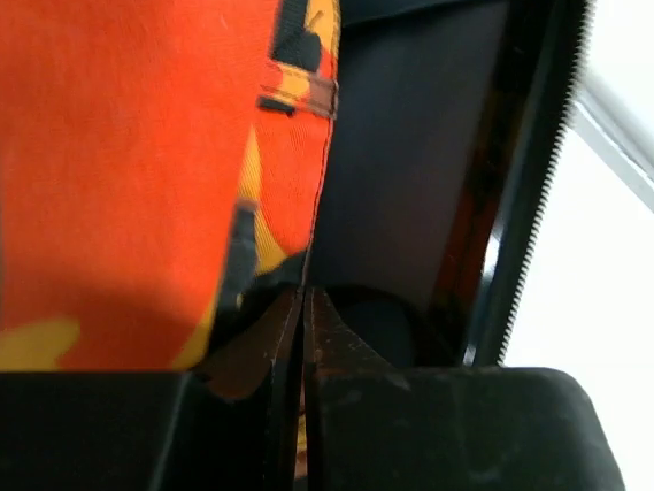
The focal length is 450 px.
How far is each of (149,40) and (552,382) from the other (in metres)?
0.079

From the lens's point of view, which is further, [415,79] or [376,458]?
[415,79]

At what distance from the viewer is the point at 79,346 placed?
80 millimetres

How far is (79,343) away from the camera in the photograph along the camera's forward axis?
80mm

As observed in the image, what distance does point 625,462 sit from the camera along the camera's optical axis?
496 mm

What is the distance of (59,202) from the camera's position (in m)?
0.075

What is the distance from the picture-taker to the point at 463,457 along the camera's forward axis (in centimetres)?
3.0

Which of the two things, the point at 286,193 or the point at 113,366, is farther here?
the point at 286,193

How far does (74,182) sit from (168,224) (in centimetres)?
1.7

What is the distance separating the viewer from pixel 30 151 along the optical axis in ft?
0.238

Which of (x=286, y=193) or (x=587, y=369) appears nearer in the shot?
(x=286, y=193)

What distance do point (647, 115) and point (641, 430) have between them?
355 millimetres

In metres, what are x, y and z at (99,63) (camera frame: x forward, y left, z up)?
(0.074, 0.038, 0.030)

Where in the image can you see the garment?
(124, 135)

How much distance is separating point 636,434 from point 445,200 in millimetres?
529

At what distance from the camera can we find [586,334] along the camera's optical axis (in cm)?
40.2

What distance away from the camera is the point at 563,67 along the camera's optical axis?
125 millimetres

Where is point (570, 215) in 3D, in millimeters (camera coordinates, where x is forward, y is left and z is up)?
(360, -195, 24)
